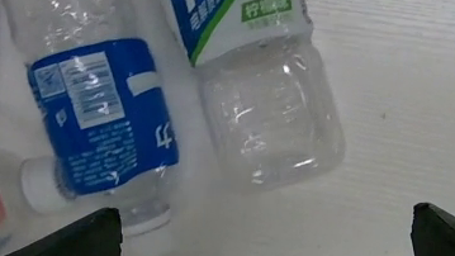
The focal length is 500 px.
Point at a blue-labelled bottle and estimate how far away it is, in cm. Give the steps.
Location: (94, 79)
Edges: (23, 53), (133, 16)
Span in the image = √((133 − 23)² + (53 − 16)²) = 116 px
True span ≈ 5.6 cm
Distance from the camera = focal length × true span ÷ span in the image = 500 × 5.6 ÷ 116 = 24.1 cm
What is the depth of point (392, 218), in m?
0.306
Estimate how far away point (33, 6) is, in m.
0.243
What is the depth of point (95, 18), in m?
0.244
